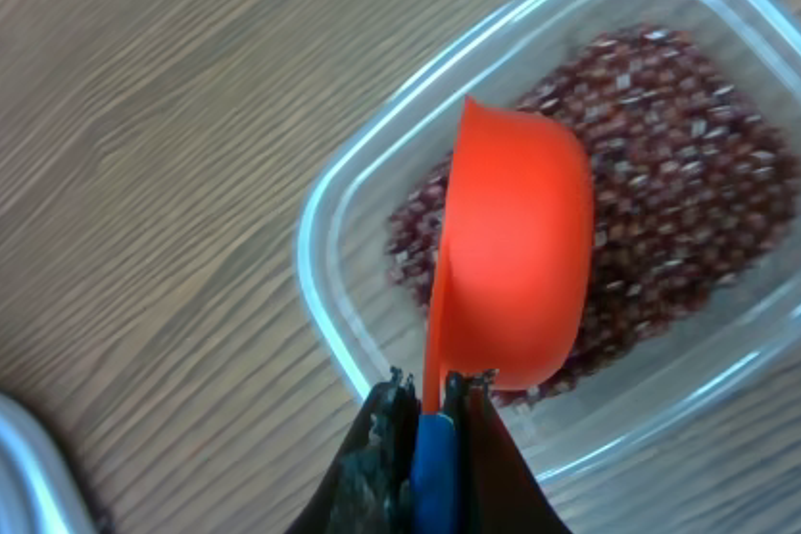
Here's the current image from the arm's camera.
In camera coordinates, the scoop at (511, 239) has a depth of 0.113 m.
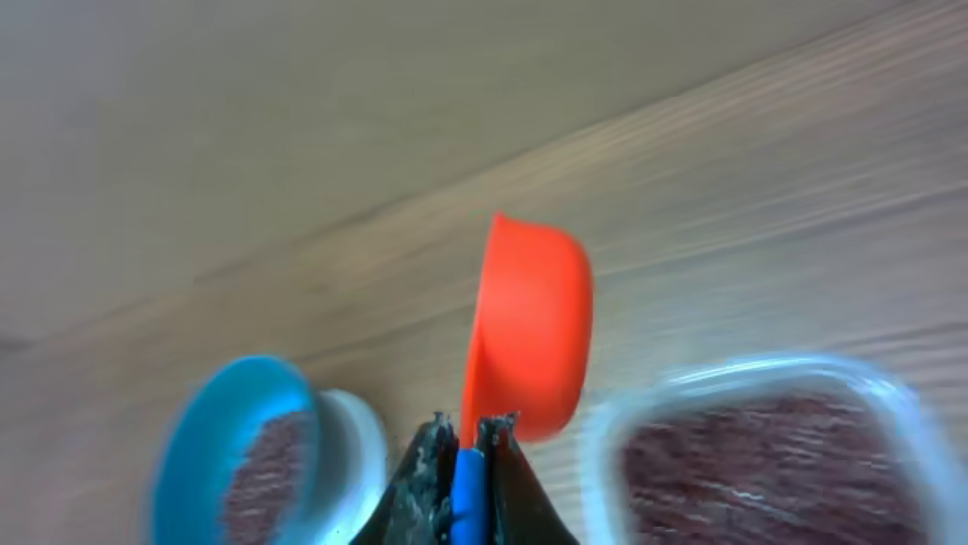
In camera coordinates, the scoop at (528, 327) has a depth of 0.113 m.
